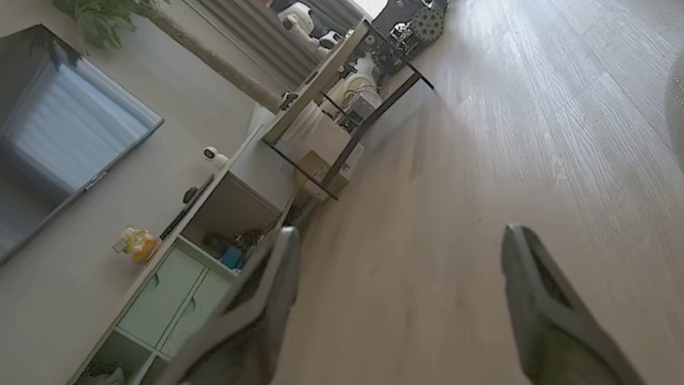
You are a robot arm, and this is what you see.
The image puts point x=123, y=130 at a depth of 277cm.
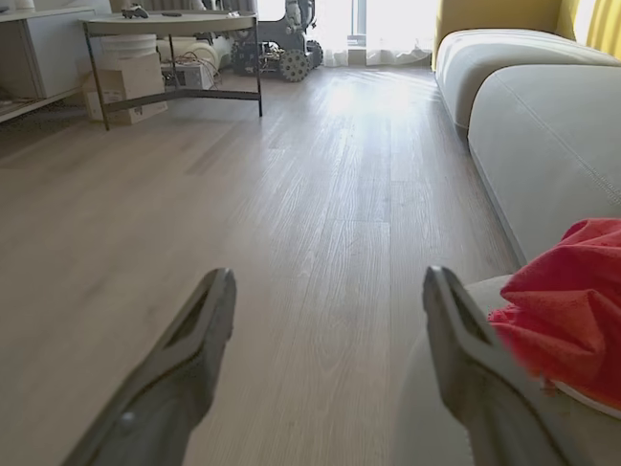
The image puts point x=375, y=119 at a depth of 234cm.
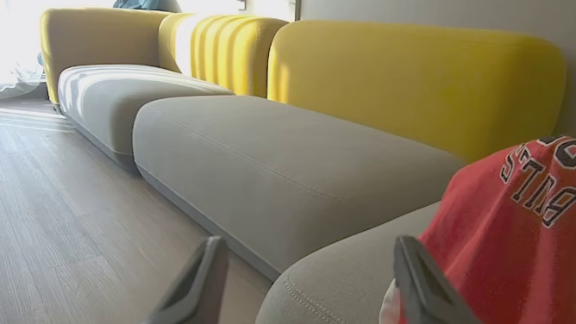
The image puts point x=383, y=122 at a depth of 144cm.
